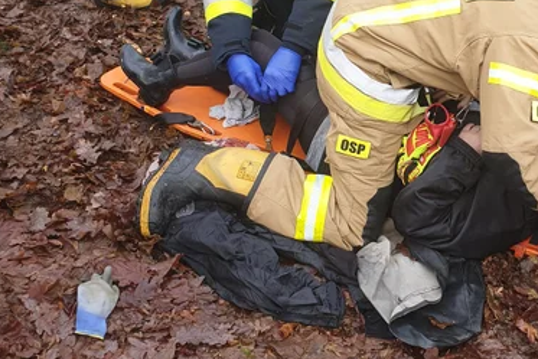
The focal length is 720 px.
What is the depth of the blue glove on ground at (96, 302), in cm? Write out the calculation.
Endpoints: (107, 266), (102, 339)
Actual size ~ 29.4 cm
Size in the image = sqrt((107 - 102)**2 + (339 - 266)**2) = 73 px
Depth = focal length * actual size / size in the image = 720 * 29.4 / 73 = 290.0 cm
